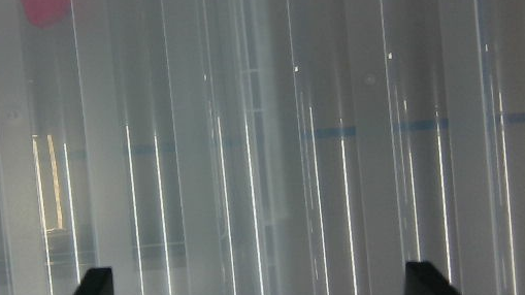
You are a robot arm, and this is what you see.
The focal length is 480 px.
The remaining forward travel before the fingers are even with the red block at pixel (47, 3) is 36 cm.
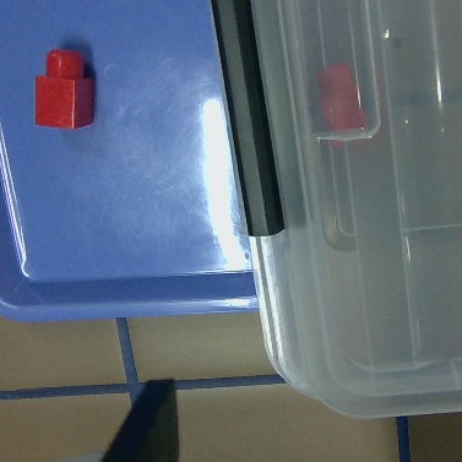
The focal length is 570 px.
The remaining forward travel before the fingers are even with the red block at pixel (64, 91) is 28 cm.
